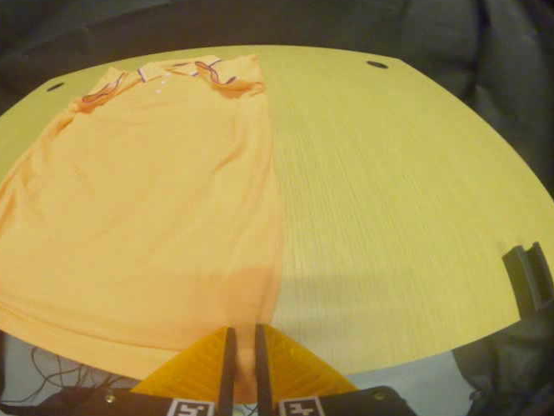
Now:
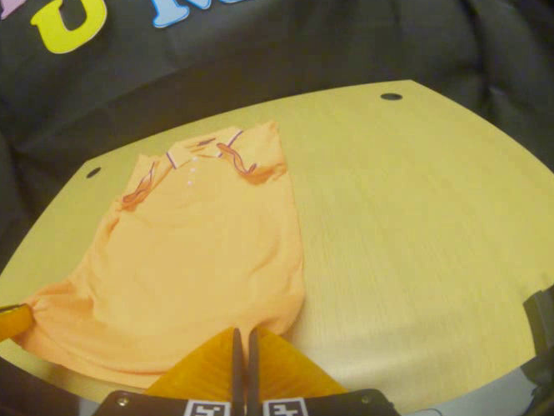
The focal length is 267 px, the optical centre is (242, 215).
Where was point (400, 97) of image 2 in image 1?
[386, 67]
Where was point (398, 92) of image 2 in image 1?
[385, 63]
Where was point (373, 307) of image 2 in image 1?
[354, 216]
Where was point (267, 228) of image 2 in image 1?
[237, 131]
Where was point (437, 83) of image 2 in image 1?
[426, 69]
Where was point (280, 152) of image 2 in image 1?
[260, 76]
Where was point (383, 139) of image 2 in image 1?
[365, 89]
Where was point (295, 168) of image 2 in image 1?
[272, 93]
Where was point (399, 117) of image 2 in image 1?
[384, 80]
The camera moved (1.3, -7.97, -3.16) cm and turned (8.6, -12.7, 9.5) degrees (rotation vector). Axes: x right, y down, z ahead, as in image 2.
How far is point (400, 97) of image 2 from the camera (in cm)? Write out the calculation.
Match in image 1: (386, 67)
Lens distortion: too large to triangulate
Depth by eye ≈ 49.8 cm
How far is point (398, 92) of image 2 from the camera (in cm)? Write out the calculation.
Match in image 1: (385, 63)
Lens distortion: too large to triangulate
Depth by eye ≈ 52.3 cm
